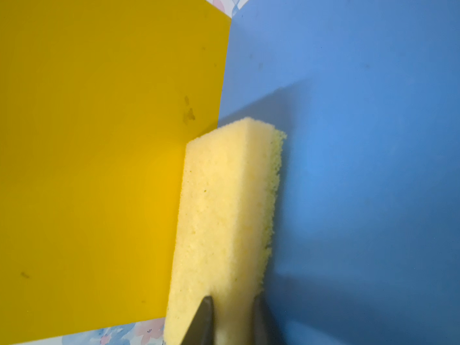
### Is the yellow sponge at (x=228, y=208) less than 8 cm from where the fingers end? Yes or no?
Yes

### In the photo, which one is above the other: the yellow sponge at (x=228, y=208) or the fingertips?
The yellow sponge at (x=228, y=208)

